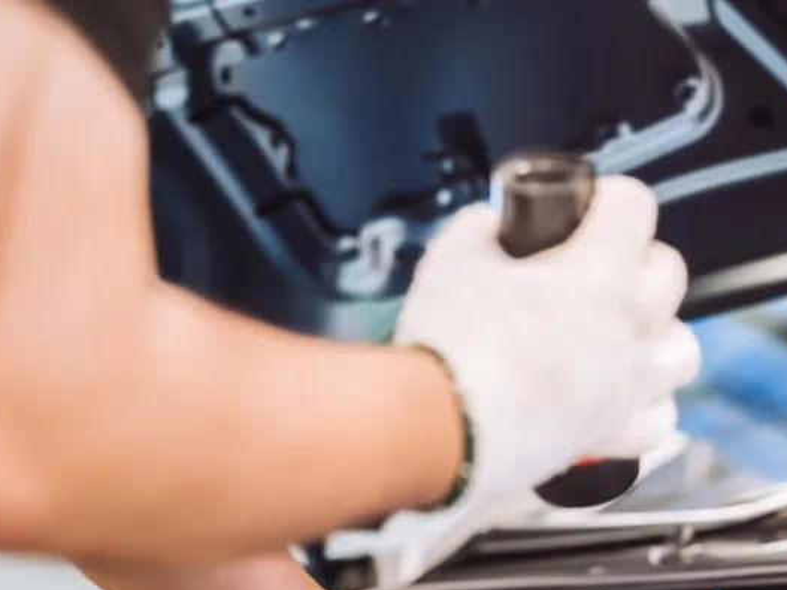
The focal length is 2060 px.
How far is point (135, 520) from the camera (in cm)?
82.5
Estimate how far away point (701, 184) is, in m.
1.75
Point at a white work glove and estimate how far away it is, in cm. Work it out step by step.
Location: (557, 339)
Endpoints: (460, 501), (653, 199)
Span in the image = √((653 - 460)² + (501 - 199)²) = 358 px
True span ≈ 15.9 cm
Distance = focal length · true span / span in the image = 2060 · 15.9 / 358 = 91.5 cm
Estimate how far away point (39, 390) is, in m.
0.80
